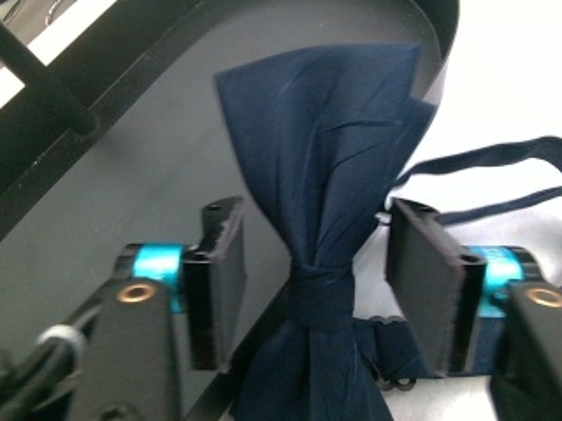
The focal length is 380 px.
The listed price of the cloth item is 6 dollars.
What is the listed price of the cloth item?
6 dollars.
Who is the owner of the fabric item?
The photo does not show that.
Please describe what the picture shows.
The picture shows a gathered dark blue cloth item with straps between two black gripper fingers, with a dark, rimmed surface and a white surface behind it.
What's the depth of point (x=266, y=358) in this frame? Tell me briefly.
Somewhere near 91 mm.
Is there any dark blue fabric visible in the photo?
Yes, dark blue fabric is visible in the photo.
